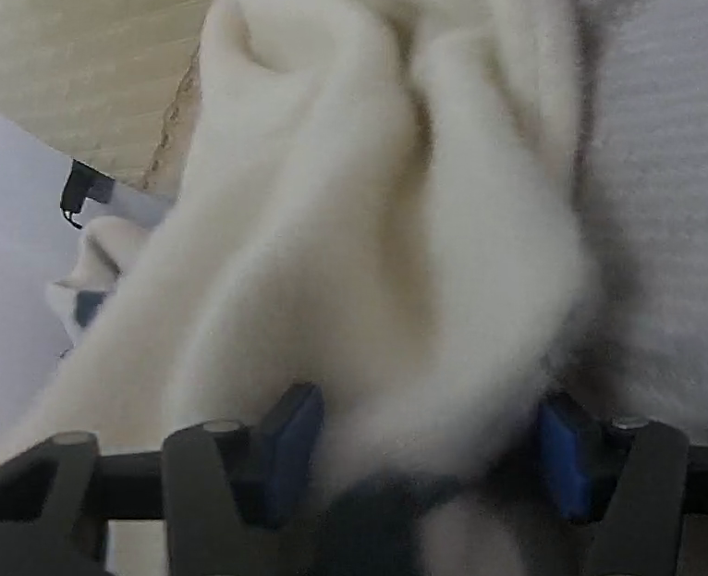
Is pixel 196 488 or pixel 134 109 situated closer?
pixel 196 488

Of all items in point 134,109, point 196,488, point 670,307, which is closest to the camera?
point 196,488

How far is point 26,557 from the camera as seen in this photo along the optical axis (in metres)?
0.061

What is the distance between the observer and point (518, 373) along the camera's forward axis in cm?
12.8

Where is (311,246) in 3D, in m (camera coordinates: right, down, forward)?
(-0.010, -0.009, 0.154)

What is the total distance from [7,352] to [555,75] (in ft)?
4.560

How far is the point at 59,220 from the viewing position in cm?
131.1

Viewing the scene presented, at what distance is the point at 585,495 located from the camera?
0.089 meters

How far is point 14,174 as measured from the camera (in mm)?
1225

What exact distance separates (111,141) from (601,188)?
3.173ft

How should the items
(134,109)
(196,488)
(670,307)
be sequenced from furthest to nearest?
(134,109)
(670,307)
(196,488)

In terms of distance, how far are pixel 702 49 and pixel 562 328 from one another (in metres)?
0.089

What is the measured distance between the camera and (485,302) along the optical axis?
0.141 m

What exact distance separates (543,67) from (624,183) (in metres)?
0.055

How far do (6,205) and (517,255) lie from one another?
1.398m

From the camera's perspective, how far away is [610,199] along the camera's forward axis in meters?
0.169

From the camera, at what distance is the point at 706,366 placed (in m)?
0.123

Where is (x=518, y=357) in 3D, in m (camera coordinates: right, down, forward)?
(0.031, 0.014, 0.129)

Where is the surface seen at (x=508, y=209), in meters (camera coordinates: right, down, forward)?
(0.035, -0.018, 0.151)

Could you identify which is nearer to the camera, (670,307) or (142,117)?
(670,307)

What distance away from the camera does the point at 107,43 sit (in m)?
0.870

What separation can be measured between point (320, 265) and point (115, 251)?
1.592 feet

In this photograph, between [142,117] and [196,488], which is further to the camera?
[142,117]
